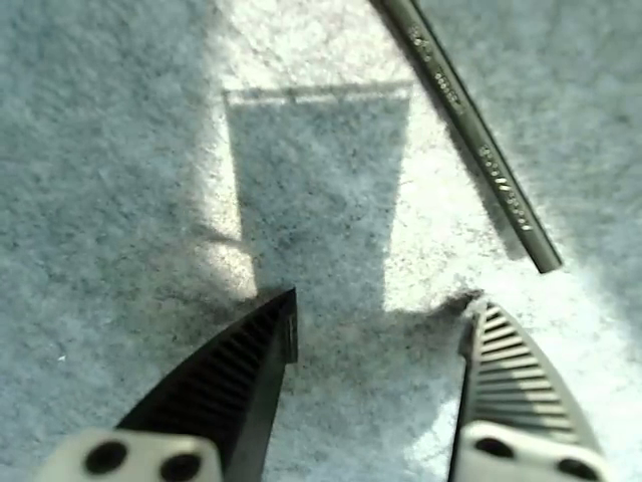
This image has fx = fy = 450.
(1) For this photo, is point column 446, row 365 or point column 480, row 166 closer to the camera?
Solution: point column 480, row 166
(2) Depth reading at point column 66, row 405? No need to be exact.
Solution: 7 inches
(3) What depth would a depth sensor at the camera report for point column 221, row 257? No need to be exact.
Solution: 5 inches
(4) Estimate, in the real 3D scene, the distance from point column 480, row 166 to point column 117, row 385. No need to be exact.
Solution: 6 inches
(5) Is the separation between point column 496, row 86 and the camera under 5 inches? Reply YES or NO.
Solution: YES
